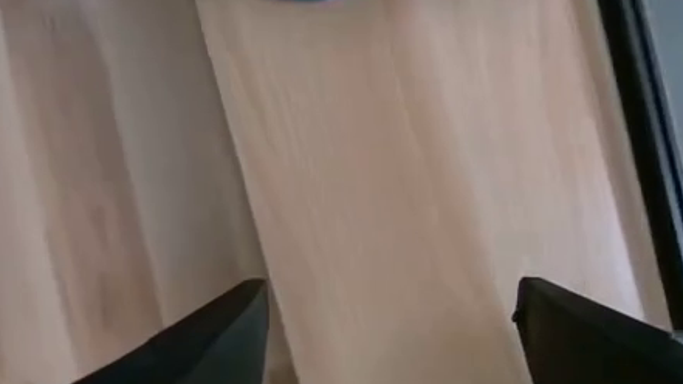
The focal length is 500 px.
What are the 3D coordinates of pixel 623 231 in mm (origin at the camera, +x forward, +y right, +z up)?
(300, 172, -24)

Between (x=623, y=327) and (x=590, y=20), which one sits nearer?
(x=623, y=327)

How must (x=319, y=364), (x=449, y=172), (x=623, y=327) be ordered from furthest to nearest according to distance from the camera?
(x=449, y=172) → (x=319, y=364) → (x=623, y=327)

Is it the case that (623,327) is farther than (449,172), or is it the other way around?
(449,172)

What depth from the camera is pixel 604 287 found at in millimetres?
285

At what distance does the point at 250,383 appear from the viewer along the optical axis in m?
0.09

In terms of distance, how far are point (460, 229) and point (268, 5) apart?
0.15 meters

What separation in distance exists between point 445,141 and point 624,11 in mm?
189

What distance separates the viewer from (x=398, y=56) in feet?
0.86

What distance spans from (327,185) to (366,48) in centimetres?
7.4

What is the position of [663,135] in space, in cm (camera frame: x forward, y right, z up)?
(34.9, 22.7, 4.0)

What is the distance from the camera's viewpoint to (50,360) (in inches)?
9.63

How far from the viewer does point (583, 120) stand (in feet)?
0.97

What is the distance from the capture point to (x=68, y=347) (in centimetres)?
24.7

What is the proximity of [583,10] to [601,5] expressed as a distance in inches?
1.81

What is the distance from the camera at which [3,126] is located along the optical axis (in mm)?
253

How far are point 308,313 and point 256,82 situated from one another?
0.11 metres

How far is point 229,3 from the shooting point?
0.24m

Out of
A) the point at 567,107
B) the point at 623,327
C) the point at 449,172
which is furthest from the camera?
the point at 567,107

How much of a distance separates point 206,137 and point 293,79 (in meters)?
0.06

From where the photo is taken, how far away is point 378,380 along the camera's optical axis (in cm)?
23.8

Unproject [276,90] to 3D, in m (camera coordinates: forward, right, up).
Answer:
(0.244, -0.031, 0.048)

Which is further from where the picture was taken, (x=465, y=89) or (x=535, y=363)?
(x=465, y=89)
